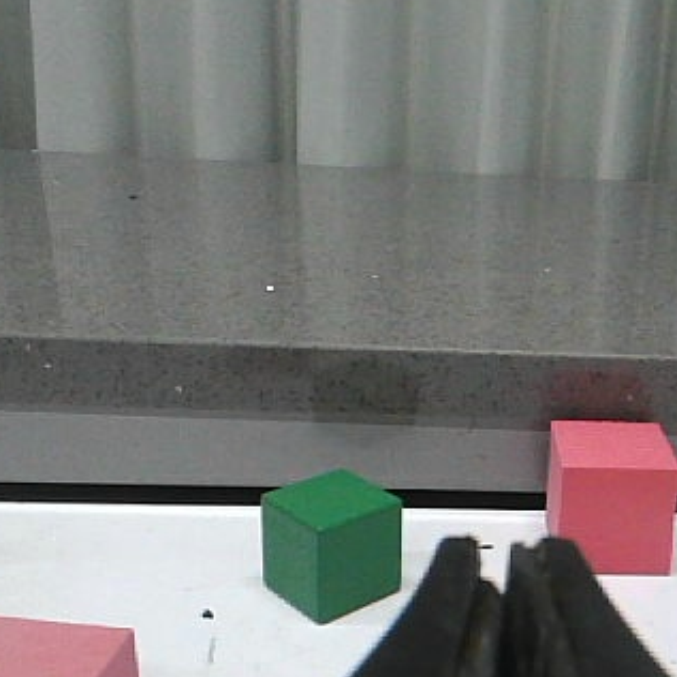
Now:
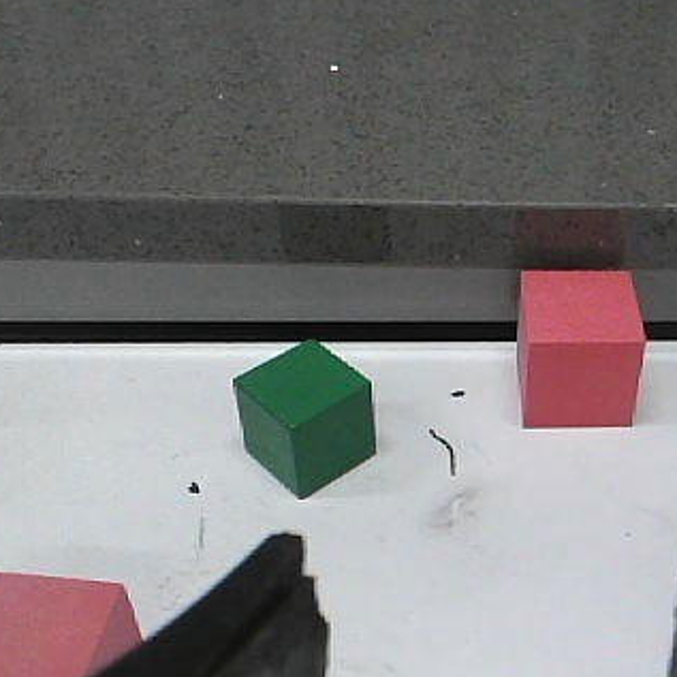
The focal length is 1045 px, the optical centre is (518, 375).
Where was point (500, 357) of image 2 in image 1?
[529, 521]
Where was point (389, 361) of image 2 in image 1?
[416, 522]
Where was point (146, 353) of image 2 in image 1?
[169, 510]
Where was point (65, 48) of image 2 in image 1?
[128, 259]
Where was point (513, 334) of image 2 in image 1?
[541, 498]
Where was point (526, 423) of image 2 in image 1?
hidden
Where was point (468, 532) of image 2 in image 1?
hidden
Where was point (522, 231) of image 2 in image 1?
[552, 383]
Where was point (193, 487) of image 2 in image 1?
[206, 614]
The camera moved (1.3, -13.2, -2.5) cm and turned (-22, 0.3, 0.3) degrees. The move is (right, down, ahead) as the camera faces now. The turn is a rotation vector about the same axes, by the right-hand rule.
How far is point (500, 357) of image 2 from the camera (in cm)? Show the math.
Same point in image 1: (529, 521)
Lens distortion: small
Corrected for the turn = (529, 521) rotated by (22, -0.3, -0.3) degrees = (523, 114)
Parallax in y = 114 − 357 = -243 px
Pixels from centre = 114 − 375 = -261 px
Depth = (focal length × move down − pixels from centre × move ahead) / parallax = (1045 × (-13.2) − (-261) × (-2.5)) / (-243) = (-13794 − 652.5) / (-243) = -14446.5 / (-243) = 59.5 cm
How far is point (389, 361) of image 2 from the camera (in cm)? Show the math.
Same point in image 1: (416, 522)
Lens distortion: small
Corrected for the turn = (416, 522) rotated by (22, -0.3, -0.3) degrees = (408, 115)
Parallax in y = 115 − 361 = -246 px
Pixels from centre = 115 − 375 = -260 px
Depth = (focal length × move down − pixels from centre × move ahead) / parallax = (1045 × (-13.2) − (-260) × (-2.5)) / (-246) = (-13794 − 650) / (-246) = -14444 / (-246) = 58.7 cm
